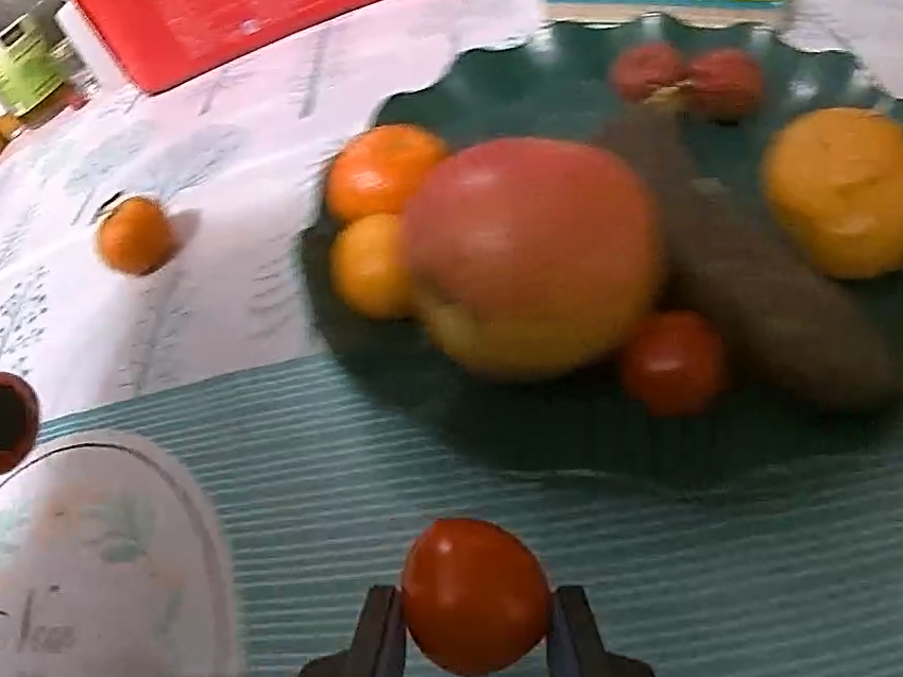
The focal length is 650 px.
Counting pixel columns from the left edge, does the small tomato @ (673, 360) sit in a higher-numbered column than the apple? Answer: Yes
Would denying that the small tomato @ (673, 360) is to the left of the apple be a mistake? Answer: No
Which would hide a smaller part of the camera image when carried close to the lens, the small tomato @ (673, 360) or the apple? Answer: The small tomato
